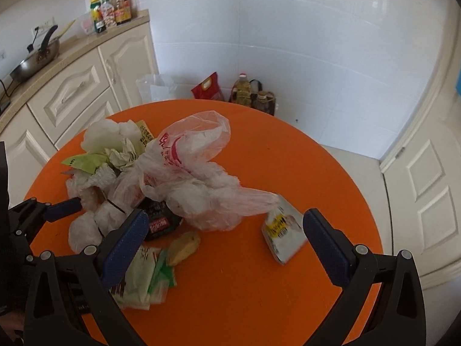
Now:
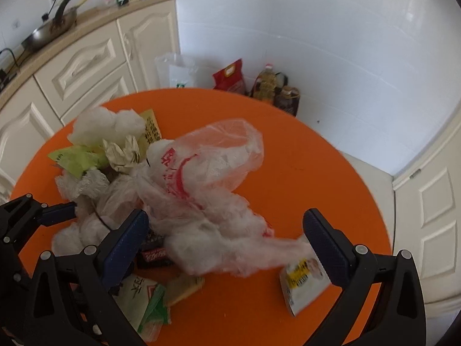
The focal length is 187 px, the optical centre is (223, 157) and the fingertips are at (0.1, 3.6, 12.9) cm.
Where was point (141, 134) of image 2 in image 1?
[138, 138]
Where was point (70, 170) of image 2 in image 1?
[84, 169]
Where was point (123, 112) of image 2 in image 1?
[122, 123]
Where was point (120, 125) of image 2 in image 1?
[125, 130]
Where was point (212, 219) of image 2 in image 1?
[199, 178]
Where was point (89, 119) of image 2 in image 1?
[100, 127]
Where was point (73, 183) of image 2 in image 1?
[84, 180]
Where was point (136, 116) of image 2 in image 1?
[134, 124]
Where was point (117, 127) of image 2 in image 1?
[122, 132]
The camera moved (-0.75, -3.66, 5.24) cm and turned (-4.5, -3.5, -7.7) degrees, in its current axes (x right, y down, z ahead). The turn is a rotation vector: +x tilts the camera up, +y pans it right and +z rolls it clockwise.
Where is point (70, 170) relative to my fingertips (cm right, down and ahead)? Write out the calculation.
Match in image 1: (84, 169)
Lens distortion: too large to triangulate
Estimated depth ≈ 14.0 cm
Right of the camera ≈ -15.3 cm
Down from the camera ≈ 1.3 cm
From the fingertips = (right, down, depth) - fingertips = (-15.3, 1.3, 14.0) - (0.1, 3.6, 12.9) = (-15.4, -2.3, 1.1) cm
Between the fingers? no
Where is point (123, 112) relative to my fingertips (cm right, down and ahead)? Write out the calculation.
Match in image 1: (122, 123)
Lens distortion: too large to triangulate
Estimated depth ≈ 18.3 cm
Right of the camera ≈ -11.1 cm
Down from the camera ≈ -5.0 cm
From the fingertips = (right, down, depth) - fingertips = (-11.1, -5.0, 18.3) - (0.1, 3.6, 12.9) = (-11.2, -8.6, 5.4) cm
Between the fingers? no
